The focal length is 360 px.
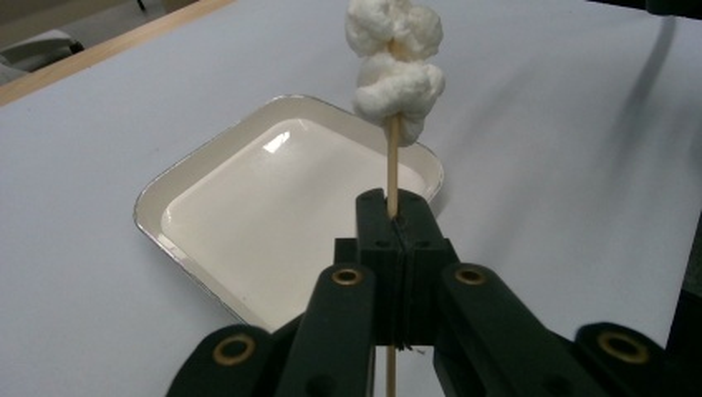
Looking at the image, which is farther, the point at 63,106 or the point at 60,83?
the point at 60,83

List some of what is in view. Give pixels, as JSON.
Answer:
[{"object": "thin wooden skewer", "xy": [393, 166]}]

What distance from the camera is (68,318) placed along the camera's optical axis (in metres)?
0.192

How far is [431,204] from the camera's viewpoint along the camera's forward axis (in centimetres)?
22.8

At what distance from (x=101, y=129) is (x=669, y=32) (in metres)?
0.523

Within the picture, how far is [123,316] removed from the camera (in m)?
0.190

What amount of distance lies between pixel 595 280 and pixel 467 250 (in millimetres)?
66

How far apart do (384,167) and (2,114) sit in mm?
346

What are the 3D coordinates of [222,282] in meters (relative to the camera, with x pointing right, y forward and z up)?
(-0.071, 0.199, -0.046)

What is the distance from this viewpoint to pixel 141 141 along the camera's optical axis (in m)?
0.284

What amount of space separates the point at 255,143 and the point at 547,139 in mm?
214

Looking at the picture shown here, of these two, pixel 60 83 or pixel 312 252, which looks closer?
pixel 312 252

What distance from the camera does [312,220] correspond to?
0.729ft

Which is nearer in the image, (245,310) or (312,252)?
(245,310)

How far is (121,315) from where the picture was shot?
19.1 centimetres

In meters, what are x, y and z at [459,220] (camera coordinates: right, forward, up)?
(0.066, 0.218, -0.013)

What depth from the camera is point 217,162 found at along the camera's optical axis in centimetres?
25.5

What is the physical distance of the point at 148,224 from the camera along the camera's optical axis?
21.5 cm
